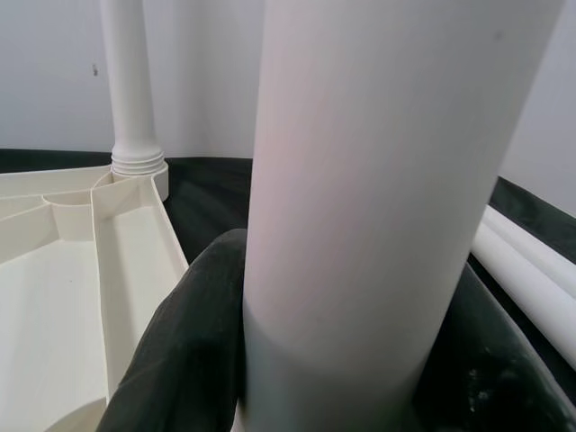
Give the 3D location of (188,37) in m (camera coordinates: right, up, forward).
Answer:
(-0.131, 0.229, 0.464)

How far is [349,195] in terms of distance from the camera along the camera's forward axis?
0.175ft

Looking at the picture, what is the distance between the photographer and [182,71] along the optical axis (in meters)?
0.481

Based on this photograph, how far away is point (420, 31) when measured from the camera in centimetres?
4.9

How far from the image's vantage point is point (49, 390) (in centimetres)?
21.5

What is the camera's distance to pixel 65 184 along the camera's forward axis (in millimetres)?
348

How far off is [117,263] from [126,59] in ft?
0.613

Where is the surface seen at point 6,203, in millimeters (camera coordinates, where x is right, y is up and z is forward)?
(-236, 9, 300)

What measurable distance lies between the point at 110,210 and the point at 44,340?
14.3cm

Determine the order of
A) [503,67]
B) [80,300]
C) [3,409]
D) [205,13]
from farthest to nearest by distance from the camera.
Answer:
[205,13]
[80,300]
[3,409]
[503,67]

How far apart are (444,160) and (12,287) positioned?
319 millimetres

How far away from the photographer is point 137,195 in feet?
1.221

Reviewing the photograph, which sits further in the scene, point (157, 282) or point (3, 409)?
point (157, 282)

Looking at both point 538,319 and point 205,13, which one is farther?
point 205,13

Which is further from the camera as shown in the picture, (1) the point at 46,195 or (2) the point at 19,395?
(1) the point at 46,195

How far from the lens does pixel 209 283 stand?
63mm

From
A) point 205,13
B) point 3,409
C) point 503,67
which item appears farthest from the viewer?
point 205,13

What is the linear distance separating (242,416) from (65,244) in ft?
1.008

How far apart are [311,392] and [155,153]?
0.358 meters

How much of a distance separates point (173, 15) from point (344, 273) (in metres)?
0.497

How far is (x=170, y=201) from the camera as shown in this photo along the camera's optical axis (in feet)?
1.321

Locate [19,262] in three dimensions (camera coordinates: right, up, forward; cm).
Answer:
(-21.6, -3.9, 28.7)

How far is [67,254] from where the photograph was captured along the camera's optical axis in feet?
0.993
